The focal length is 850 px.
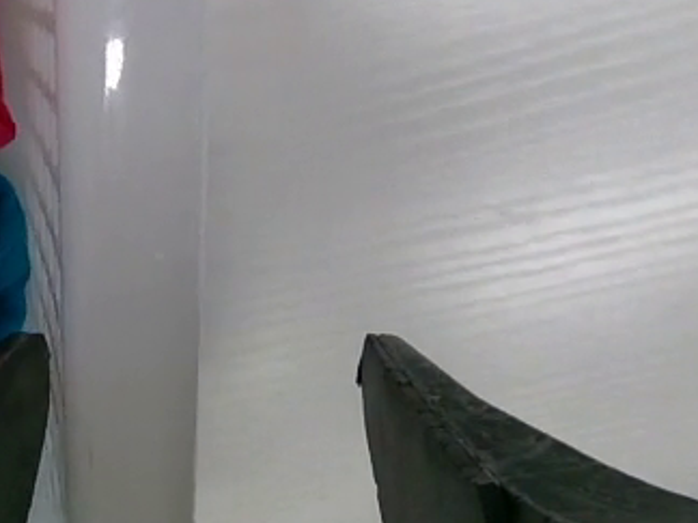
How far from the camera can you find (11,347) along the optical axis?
12.6cm

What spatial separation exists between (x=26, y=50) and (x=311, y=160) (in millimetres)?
70

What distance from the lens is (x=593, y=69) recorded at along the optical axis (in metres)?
0.206

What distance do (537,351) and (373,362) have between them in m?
0.102

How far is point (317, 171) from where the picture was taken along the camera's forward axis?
0.667ft

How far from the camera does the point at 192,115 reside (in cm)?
18.3

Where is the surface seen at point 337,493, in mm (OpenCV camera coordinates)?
(-4, 64, 233)

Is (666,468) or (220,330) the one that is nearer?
(220,330)

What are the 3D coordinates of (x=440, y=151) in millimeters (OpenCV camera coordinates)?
(21, -26, 207)

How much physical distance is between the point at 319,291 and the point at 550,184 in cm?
6.2

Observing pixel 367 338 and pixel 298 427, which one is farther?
pixel 298 427

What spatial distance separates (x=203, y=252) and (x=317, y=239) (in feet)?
0.093

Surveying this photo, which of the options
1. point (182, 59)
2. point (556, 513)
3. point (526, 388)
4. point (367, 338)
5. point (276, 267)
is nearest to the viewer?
point (556, 513)

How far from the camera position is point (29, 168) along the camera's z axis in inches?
7.18

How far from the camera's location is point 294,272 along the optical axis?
0.210 m

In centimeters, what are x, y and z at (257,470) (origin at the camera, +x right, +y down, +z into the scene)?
(-2.5, 5.6, 22.7)

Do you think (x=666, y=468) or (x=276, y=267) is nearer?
(x=276, y=267)

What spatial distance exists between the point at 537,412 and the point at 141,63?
139 millimetres

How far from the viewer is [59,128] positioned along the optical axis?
0.174 m

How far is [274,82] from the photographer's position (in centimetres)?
19.5

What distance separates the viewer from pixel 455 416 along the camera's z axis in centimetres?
10.4

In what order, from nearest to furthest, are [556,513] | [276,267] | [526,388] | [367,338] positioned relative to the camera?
[556,513]
[367,338]
[276,267]
[526,388]

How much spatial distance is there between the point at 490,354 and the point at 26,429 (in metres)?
0.134
